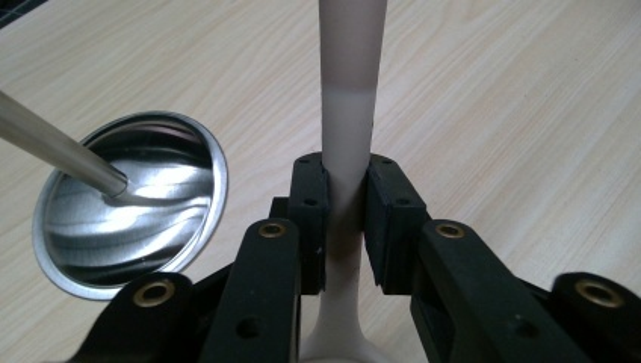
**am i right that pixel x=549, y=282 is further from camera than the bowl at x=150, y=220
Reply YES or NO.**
NO

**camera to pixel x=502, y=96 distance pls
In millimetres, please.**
I'd say 250 millimetres.

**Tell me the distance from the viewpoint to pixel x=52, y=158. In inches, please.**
It's 7.0 inches away.

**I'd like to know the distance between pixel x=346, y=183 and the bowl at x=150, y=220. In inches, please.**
It comes to 7.4 inches.

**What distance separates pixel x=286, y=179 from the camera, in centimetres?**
Pixel x=286, y=179 sits about 23.9 centimetres away.

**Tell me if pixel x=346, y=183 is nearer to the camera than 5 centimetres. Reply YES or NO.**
NO

